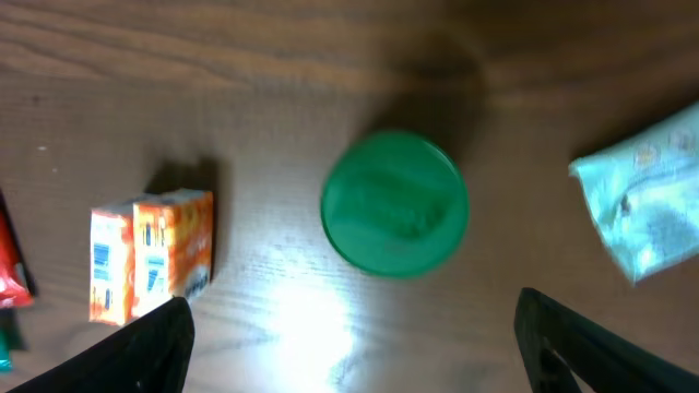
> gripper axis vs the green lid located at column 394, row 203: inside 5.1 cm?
Yes
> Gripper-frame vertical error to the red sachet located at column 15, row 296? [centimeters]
Down 11.8 cm
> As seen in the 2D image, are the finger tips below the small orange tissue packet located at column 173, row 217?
Yes
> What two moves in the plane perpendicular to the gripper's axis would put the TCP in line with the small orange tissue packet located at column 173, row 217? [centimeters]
Left 10.2 cm, down 2.7 cm
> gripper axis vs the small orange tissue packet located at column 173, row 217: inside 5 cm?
No
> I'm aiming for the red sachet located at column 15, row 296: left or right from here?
Left
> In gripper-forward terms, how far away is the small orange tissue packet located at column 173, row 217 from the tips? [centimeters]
11.0 cm
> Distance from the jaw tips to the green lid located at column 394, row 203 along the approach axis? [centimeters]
6.7 cm
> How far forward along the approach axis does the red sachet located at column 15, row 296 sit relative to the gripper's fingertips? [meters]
0.146 m
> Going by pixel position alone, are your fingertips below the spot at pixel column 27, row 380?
No
